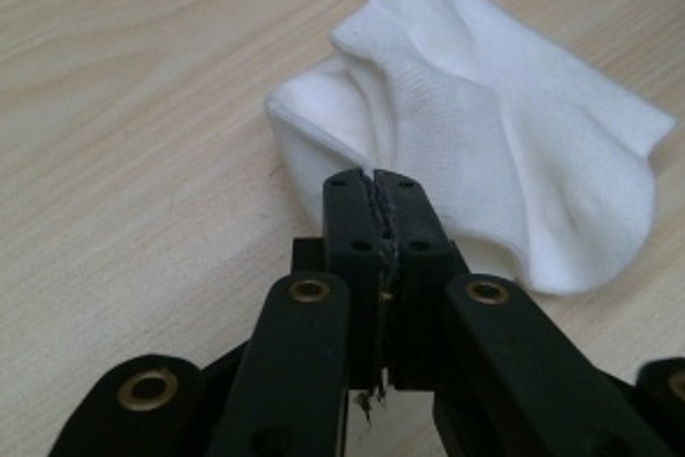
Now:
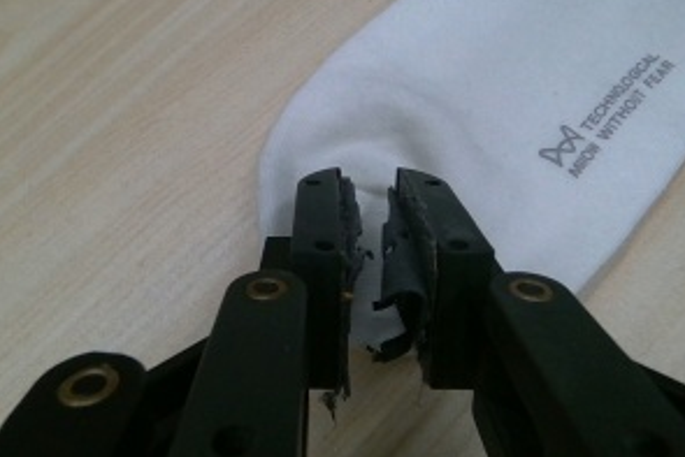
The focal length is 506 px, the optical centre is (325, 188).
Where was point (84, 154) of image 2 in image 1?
[226, 179]
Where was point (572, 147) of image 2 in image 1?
moved
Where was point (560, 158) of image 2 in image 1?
moved
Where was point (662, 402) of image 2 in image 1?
on the gripper
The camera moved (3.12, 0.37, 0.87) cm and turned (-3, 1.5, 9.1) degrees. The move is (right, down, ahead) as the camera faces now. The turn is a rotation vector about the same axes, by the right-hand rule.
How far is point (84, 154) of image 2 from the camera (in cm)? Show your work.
Match in image 1: (226, 179)
Lens distortion: small
Without the rotation = (226, 179) rotated by (3, -1.5, -9.1) degrees = (210, 169)
Disparity in x = 210 - 84 = 126 px
Pixels from centre = 210 - 325 = -115 px
Depth = (focal length * move right - pixels from centre * move ahead) / disparity = (506 * 3.12 - (-115) * 0.87) / 126 = (1578.72 - (-100.05)) / 126 = 1678.77 / 126 = 13.3 cm
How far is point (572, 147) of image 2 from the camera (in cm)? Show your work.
Match in image 1: it moved, so can't triangulate
Estimated depth ~ 12.2 cm
